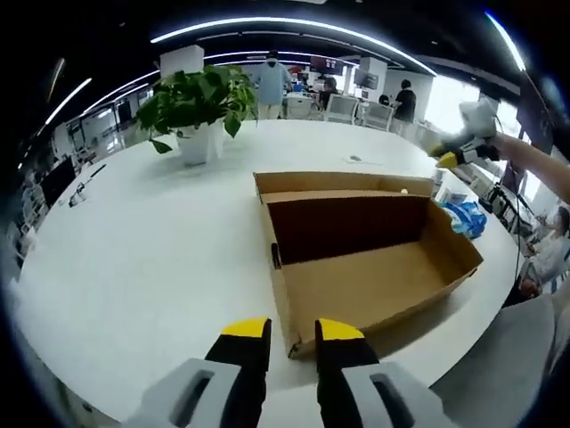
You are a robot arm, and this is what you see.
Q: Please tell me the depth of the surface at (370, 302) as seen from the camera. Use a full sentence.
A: The z-distance from the camera to the surface at (370, 302) is 22 centimetres.
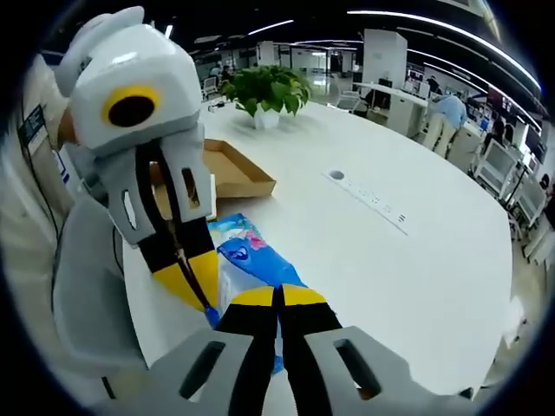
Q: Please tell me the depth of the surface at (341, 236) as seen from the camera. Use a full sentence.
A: The z-distance from the camera to the surface at (341, 236) is 34 centimetres.
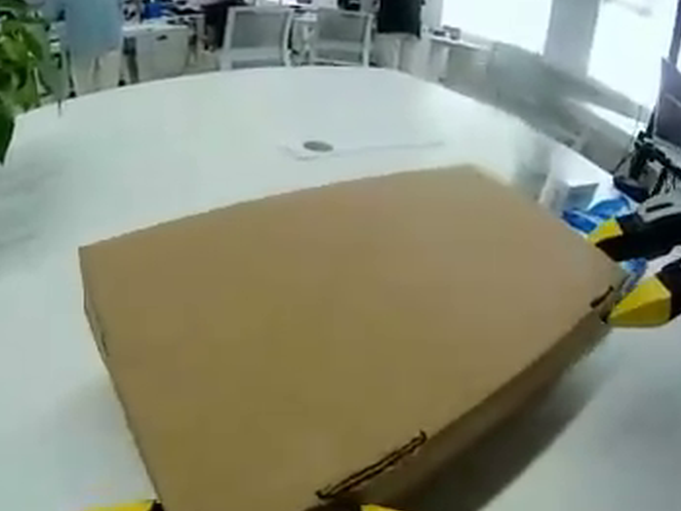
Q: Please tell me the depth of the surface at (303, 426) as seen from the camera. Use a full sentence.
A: The z-distance from the camera to the surface at (303, 426) is 11 centimetres.
